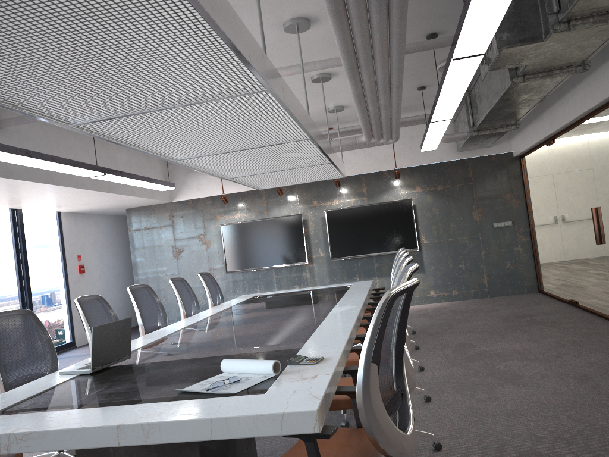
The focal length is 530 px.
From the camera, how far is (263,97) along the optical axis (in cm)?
332

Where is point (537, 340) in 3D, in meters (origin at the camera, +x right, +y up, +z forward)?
(2.56, -1.22, 5.79)

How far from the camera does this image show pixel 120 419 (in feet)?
7.07

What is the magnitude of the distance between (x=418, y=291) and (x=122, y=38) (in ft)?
27.0

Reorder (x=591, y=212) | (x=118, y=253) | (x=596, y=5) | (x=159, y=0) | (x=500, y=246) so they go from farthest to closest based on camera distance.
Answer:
(x=118, y=253) > (x=500, y=246) > (x=591, y=212) > (x=596, y=5) > (x=159, y=0)

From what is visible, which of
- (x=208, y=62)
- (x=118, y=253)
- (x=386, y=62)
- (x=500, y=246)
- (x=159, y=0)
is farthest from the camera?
(x=118, y=253)

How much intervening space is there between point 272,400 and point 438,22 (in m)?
4.30

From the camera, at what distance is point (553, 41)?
160 inches

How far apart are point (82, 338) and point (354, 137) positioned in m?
6.44

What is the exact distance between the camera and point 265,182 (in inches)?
298

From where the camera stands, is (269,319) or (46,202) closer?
(269,319)

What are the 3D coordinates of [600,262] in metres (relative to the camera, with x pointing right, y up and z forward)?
(3.58, -0.41, 6.38)

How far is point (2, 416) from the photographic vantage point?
96.4 inches

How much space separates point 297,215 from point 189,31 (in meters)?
7.73

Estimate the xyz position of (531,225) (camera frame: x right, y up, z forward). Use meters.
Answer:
(4.00, 0.06, 9.28)

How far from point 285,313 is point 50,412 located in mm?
2727

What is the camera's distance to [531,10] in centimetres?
407

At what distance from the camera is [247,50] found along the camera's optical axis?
8.54ft

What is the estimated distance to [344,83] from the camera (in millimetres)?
6781

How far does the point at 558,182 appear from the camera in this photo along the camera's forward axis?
7.54 metres

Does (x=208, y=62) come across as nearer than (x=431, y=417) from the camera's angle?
Yes

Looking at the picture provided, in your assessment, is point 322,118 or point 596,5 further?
point 322,118

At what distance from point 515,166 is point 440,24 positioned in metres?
4.92
